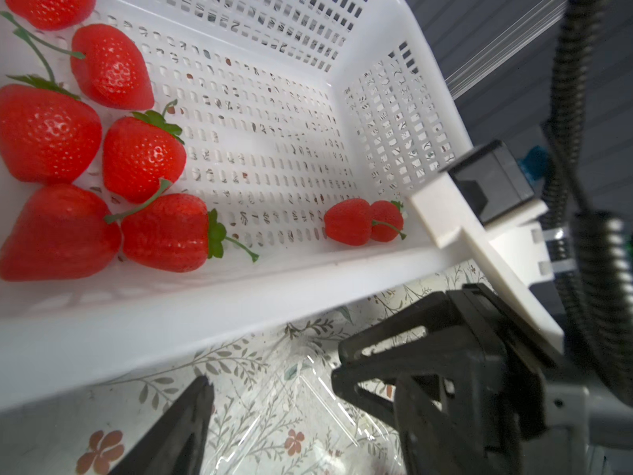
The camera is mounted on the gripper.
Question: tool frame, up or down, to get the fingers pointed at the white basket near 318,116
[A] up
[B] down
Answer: A

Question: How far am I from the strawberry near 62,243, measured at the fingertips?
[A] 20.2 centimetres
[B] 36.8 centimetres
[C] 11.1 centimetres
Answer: C

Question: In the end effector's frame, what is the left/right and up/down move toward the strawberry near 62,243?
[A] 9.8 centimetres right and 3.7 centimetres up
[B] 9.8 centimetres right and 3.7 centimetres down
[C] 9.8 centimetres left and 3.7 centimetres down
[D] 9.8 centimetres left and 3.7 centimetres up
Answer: D

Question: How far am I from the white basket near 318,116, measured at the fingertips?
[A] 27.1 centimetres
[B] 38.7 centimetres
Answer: A

